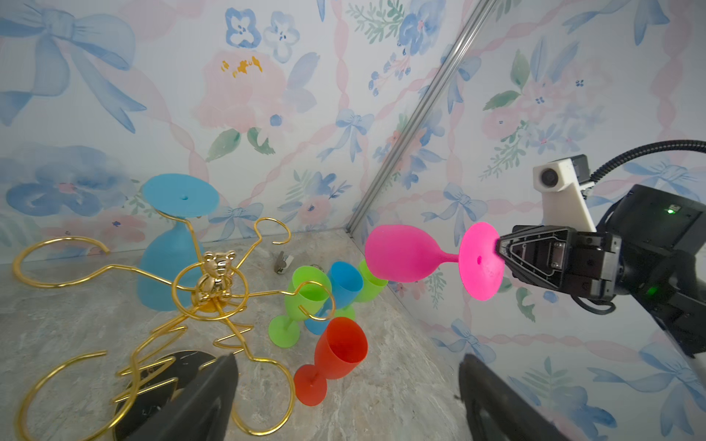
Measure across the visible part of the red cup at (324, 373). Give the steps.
True size ≈ 18.7 cm
Edges: (304, 404), (357, 325)
Size in pixels = √((357 − 304)² + (404 − 325)²) = 95 px
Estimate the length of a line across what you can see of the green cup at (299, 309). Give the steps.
True size ≈ 18.6 cm
Edges: (282, 347), (318, 269)
Size in pixels = √((318 − 282)² + (347 − 269)²) = 86 px
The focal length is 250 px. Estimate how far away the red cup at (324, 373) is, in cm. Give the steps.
Depth = focal length × true size / size in pixels = 250 × 18.7 / 95 = 49.2 cm
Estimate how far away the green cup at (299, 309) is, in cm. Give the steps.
Depth = focal length × true size / size in pixels = 250 × 18.6 / 86 = 54.1 cm
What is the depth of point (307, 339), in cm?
58.7
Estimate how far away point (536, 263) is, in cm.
28.1
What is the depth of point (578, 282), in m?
0.26
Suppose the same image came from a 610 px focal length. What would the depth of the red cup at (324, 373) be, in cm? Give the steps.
Depth = focal length × true size / size in pixels = 610 × 18.7 / 95 = 120.1 cm
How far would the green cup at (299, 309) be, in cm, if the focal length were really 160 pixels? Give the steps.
Depth = focal length × true size / size in pixels = 160 × 18.6 / 86 = 34.6 cm
